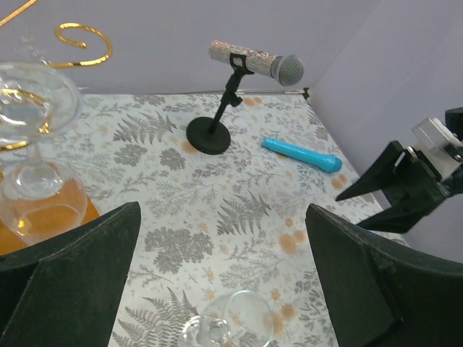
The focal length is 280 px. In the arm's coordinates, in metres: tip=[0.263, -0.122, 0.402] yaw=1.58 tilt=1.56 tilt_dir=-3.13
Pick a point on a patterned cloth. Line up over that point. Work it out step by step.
Patterned cloth: at (222, 231)
Where the gripper would land: (130, 335)
Error right in the picture ≈ 0.143 m
Error up in the picture ≈ 0.200 m
Picture right, in the arm's axes = (cos(yaw), sin(yaw)) = (cos(1.58), sin(1.58)) = (-0.009, 1.000)
Picture up, in the arm's axes = (-sin(yaw), cos(yaw)) = (-1.000, -0.009)
Move = error right × picture right + error up × picture up = 0.143 × (-0.009, 1.000) + 0.200 × (-1.000, -0.009) = (-0.201, 0.141) m
New position = tip + move = (0.263, -0.122) + (-0.201, 0.141) = (0.062, 0.019) m
Distance to move = √((-0.201)² + 0.141²) = 0.246 m
Lined up before the move (within 0.02 m)? 0.246 ≥ 0.02, so no
